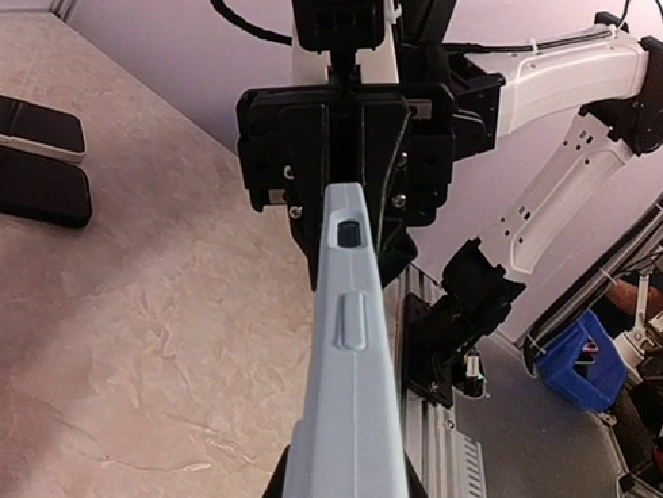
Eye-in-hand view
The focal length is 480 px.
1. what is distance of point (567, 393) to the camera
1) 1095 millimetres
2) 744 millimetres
2
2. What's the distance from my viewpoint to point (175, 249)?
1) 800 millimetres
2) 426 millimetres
2
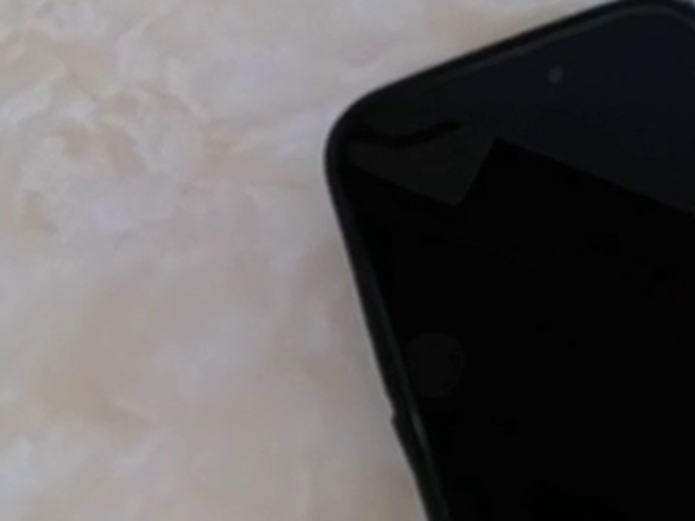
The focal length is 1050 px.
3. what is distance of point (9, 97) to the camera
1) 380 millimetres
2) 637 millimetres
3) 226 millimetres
3
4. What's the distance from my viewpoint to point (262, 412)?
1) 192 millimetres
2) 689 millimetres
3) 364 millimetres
1
